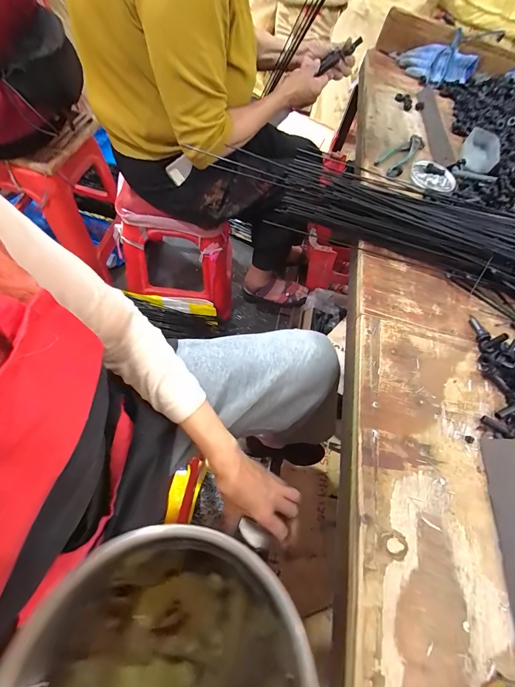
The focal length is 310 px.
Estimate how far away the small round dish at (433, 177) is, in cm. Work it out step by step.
Edges: (410, 172), (456, 181)
Physical span across the line of sight ≈ 9.6 cm
Span in the image = √((456 - 410)² + (181 - 172)²) = 47 px
Depth = focal length · physical span / span in the image = 310 · 9.6 / 47 = 63.3 cm
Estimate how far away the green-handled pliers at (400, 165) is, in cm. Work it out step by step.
Edges: (421, 137), (385, 175)
Physical span across the line of sight ≈ 11.1 cm
Span in the image = √((421 - 385)² + (175 - 137)²) = 52 px
Depth = focal length · physical span / span in the image = 310 · 11.1 / 52 = 66.2 cm
